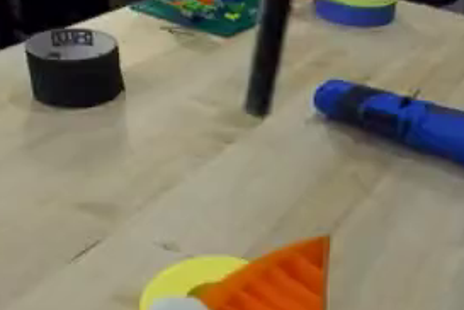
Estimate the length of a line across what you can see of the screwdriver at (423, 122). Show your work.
Real size ≈ 4.6 cm
Edges: (415, 151), (430, 102)
Apparent size = √((430 - 415)² + (151 - 102)²) = 51 px
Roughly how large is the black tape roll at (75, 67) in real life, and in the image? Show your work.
Real size ≈ 8.2 cm
Edges: (29, 73), (120, 62)
Apparent size = √((120 - 29)² + (73 - 62)²) = 92 px
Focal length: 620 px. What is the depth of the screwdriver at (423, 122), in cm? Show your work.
Distance from the camera = focal length × real size / apparent size = 620 × 4.6 / 51 = 55.9 cm
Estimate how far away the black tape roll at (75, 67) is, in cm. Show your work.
Distance from the camera = focal length × real size / apparent size = 620 × 8.2 / 92 = 55.3 cm
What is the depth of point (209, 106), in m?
0.617
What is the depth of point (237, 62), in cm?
71.0
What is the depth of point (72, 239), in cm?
43.1
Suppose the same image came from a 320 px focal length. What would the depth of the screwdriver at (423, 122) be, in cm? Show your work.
Distance from the camera = focal length × real size / apparent size = 320 × 4.6 / 51 = 28.9 cm
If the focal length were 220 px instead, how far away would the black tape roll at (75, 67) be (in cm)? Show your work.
Distance from the camera = focal length × real size / apparent size = 220 × 8.2 / 92 = 19.6 cm
